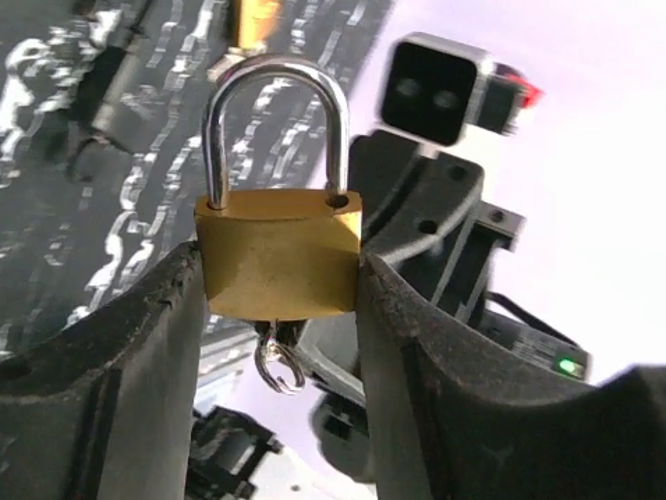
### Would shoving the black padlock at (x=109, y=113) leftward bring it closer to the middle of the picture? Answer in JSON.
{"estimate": "no"}

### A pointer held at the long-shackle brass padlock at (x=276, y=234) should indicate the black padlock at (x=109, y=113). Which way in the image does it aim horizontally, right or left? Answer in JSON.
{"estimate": "left"}

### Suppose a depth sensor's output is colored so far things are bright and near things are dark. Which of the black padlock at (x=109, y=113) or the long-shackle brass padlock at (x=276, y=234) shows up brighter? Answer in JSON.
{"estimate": "the black padlock"}

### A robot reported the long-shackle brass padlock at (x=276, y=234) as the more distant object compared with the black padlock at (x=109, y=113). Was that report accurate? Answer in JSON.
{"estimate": "no"}

